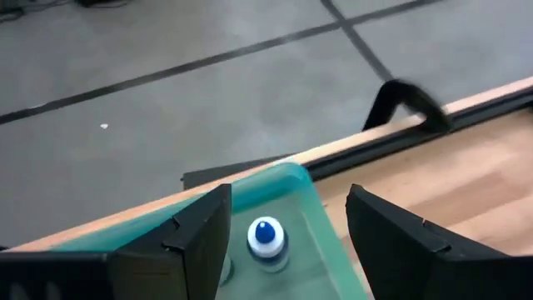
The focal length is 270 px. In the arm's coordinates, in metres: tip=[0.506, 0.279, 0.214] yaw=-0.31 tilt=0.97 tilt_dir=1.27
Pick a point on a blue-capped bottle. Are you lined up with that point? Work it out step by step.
Blue-capped bottle: pixel (267, 241)
Where the gripper would land if lowered straight down: (283, 284)
Error right in the picture ≈ -0.012 m
Error up in the picture ≈ 0.013 m
Picture right, in the arm's axes = (cos(yaw), sin(yaw)) = (cos(-0.31), sin(-0.31)) = (0.952, -0.305)
Picture up, in the arm's axes = (-sin(yaw), cos(yaw)) = (0.305, 0.952)
Move = error right * picture right + error up * picture up = -0.012 * (0.952, -0.305) + 0.013 * (0.305, 0.952) = (-0.007, 0.016) m
Goal = tip + move = (0.506, 0.279) + (-0.007, 0.016) = (0.499, 0.295) m
Distance to move = sqrt((-0.007)^2 + 0.016^2) = 0.017 m
Lined up (within 0.02 m)? 0.017 < 0.02, so yes
